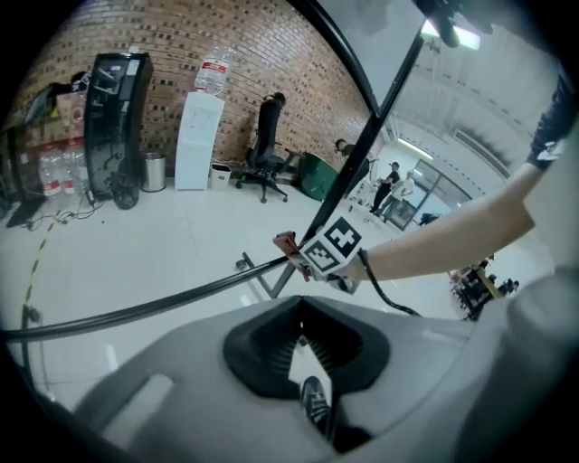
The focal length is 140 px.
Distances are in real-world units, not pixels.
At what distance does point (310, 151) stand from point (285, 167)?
1.205m

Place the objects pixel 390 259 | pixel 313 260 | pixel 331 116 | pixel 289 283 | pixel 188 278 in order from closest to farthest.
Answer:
pixel 390 259, pixel 313 260, pixel 188 278, pixel 289 283, pixel 331 116

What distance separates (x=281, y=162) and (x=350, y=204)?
2.443 meters

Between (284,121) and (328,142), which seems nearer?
(284,121)

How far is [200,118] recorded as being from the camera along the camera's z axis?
70.7 cm

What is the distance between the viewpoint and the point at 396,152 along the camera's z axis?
3.476m

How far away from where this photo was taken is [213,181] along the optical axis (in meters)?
1.128

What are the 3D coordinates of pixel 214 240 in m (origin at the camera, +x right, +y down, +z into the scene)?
(-0.496, 0.052, 0.769)

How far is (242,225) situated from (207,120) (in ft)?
2.846

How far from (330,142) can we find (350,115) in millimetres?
715

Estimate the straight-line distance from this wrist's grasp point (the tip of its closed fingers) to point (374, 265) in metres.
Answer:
0.154

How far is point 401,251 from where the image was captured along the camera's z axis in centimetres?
17.3

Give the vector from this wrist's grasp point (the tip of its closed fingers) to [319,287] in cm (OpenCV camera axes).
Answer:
(14.4, 29.6, 72.6)

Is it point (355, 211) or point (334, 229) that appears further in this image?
point (355, 211)

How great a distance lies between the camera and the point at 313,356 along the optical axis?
19.26 inches

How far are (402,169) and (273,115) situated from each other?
4499mm

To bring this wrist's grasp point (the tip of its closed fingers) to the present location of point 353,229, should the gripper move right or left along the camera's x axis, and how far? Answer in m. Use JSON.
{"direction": "right", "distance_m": 0.089}

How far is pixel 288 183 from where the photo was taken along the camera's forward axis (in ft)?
7.617

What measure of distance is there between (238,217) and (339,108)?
2.482 metres

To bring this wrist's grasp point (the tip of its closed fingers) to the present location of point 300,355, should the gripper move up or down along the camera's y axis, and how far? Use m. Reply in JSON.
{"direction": "down", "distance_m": 0.483}

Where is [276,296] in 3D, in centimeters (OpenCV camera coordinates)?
(-8.6, 28.2, 57.3)

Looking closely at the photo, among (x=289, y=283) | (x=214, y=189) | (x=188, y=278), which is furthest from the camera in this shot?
(x=214, y=189)

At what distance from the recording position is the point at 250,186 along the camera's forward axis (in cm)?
163.1

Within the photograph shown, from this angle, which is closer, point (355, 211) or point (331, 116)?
point (331, 116)

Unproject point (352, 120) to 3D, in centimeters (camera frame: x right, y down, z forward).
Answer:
(114.2, -227.2, 221.0)

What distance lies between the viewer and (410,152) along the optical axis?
319.4cm

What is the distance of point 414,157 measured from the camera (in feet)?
10.318
